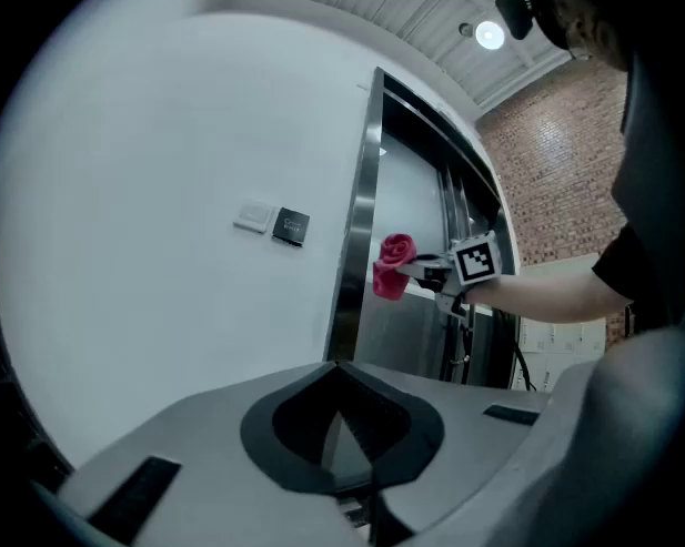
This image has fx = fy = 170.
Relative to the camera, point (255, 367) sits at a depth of 33.8cm.
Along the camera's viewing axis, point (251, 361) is 33.6cm out.
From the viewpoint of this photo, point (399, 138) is 109.0cm away.
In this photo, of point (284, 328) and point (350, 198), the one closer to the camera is point (284, 328).
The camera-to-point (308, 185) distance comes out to 47.0cm.
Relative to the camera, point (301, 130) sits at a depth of 49.0cm.
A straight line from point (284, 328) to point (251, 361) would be 11.0cm long.
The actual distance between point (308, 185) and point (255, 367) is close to 51.5cm.
